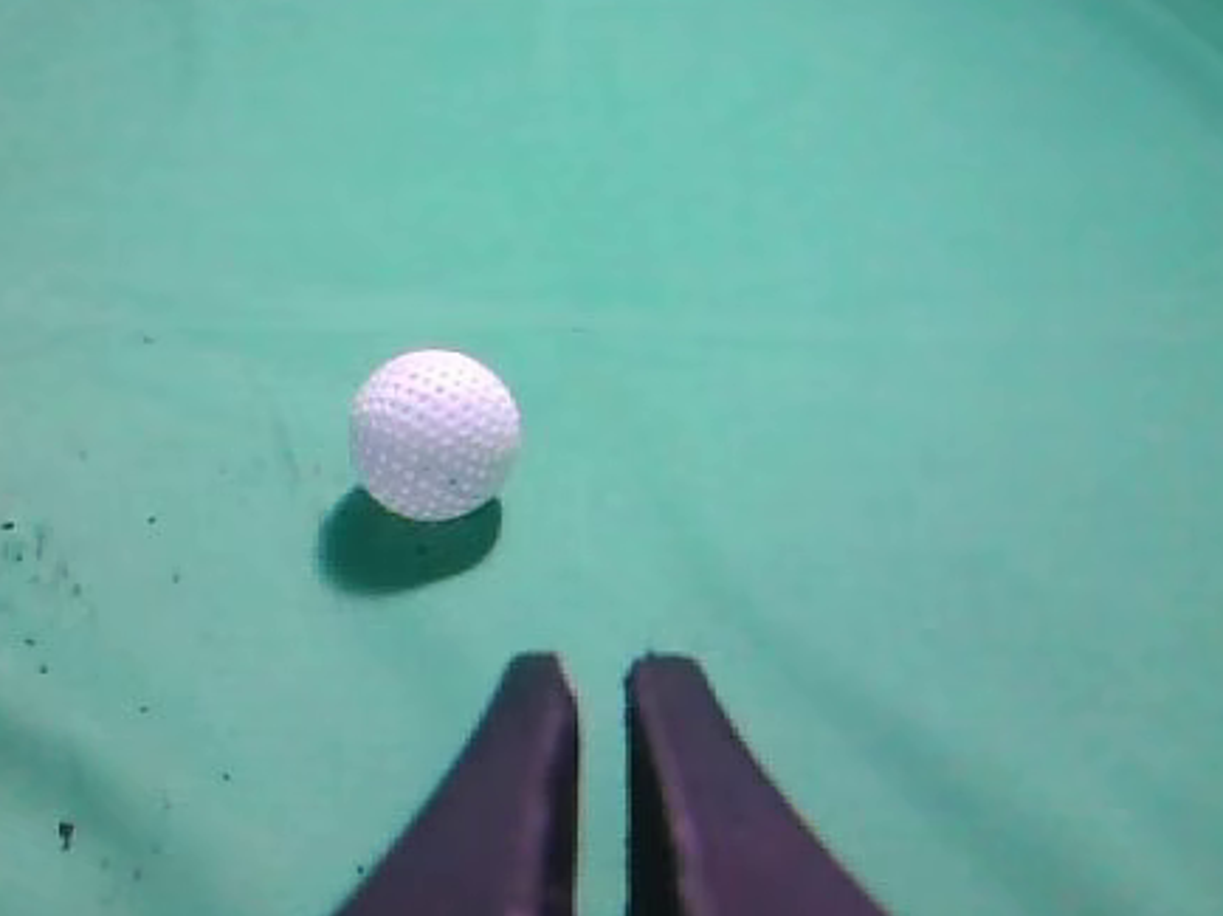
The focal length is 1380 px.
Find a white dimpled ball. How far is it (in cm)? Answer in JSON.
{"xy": [432, 435], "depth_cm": 31.2}
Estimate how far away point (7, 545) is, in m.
0.33
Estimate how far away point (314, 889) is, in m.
0.26
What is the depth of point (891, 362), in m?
0.38
